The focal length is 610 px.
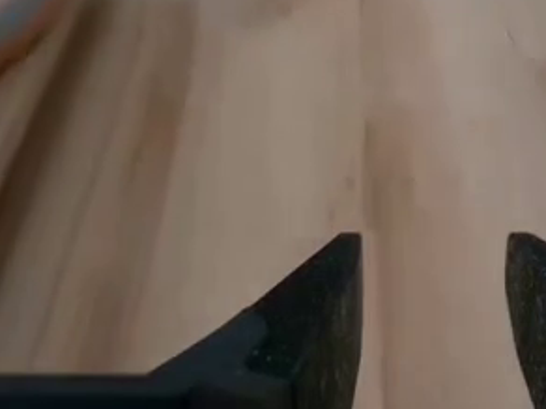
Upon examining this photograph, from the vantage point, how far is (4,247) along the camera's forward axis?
0.347 metres

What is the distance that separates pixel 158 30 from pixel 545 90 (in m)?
0.270

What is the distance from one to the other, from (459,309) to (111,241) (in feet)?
0.578

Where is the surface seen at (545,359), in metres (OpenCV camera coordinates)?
(0.039, 0.023, 0.084)

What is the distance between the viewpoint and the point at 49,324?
30.5 centimetres

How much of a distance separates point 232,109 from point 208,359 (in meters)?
0.301

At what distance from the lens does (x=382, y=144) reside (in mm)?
305

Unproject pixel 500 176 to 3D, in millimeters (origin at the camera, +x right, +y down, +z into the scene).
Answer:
(106, -13, 269)

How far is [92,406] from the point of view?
0.123 feet

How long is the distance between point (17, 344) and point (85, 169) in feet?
0.341

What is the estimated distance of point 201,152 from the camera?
34.3cm

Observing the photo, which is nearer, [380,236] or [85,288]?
[380,236]

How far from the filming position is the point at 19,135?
35.7 cm

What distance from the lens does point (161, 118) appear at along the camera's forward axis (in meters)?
0.372

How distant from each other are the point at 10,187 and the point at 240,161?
0.139 metres

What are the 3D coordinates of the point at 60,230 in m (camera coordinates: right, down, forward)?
(-0.107, 0.013, 0.341)

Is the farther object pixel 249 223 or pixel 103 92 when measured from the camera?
pixel 103 92

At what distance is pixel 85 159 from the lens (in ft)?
1.216

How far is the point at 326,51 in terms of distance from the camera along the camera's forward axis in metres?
0.364

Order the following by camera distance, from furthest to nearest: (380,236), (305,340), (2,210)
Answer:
(2,210) > (380,236) > (305,340)

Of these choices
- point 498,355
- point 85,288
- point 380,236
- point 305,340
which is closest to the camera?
point 305,340

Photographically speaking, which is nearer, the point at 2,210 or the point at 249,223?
the point at 249,223

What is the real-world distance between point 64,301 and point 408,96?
0.651ft
